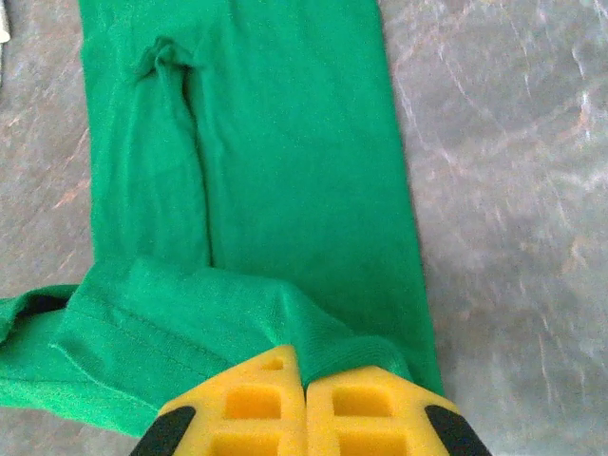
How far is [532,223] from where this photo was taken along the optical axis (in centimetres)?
15.1

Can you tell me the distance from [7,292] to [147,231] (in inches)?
9.07

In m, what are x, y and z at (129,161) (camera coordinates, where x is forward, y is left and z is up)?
(0.263, 0.127, 0.045)

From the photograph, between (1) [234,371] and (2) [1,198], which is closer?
(1) [234,371]

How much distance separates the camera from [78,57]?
31.7 centimetres

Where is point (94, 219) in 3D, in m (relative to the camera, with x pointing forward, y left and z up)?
(0.273, 0.158, 0.004)

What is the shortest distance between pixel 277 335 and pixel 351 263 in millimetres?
83

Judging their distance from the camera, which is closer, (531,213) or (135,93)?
(531,213)

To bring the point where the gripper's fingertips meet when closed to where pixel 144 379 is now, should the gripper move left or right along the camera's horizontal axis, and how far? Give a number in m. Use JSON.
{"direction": "left", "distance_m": 0.055}

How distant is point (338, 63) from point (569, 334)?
0.160m

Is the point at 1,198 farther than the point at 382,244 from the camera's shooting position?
Yes

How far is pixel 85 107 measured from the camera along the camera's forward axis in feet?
1.012

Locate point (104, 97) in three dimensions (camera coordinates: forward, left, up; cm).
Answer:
(28.6, 15.8, 9.9)

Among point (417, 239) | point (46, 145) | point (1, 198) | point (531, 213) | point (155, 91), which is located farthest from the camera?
point (1, 198)

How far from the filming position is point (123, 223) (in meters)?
0.259

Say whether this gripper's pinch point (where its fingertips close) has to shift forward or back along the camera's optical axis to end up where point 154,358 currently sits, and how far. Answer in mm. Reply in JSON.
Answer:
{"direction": "forward", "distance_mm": 32}

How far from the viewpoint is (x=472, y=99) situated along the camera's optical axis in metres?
0.164

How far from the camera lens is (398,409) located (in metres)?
0.064

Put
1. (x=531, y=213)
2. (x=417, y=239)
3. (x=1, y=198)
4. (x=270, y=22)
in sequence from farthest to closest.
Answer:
(x=1, y=198) > (x=270, y=22) > (x=417, y=239) > (x=531, y=213)

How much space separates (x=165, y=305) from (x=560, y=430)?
6.25 inches

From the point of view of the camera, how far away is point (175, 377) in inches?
4.83

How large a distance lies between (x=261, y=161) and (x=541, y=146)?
5.31 inches

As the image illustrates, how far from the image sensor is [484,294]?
0.159m

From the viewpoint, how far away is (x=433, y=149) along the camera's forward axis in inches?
6.75

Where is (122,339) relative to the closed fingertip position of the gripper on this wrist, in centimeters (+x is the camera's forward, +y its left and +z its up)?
(3.5, 6.5, -0.5)

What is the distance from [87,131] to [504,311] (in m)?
0.326

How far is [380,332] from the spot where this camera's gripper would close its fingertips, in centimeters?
8.8
